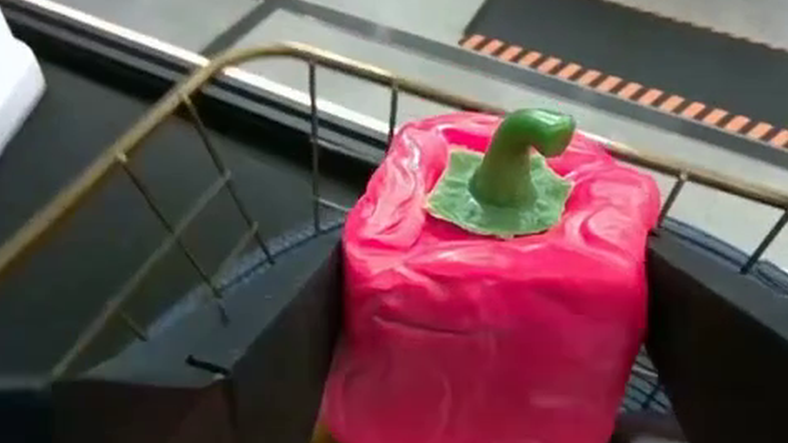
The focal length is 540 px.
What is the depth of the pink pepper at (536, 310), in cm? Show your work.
Physical size ≈ 5.2 cm
Edges: (344, 278), (645, 328)
Apparent size = √((645 − 344)² + (328 − 278)²) = 305 px
Depth = focal length × physical size ÷ apparent size = 540 × 5.2 ÷ 305 = 9.2 cm
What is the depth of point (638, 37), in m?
1.873
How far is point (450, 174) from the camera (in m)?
0.105
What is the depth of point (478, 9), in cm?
193.6
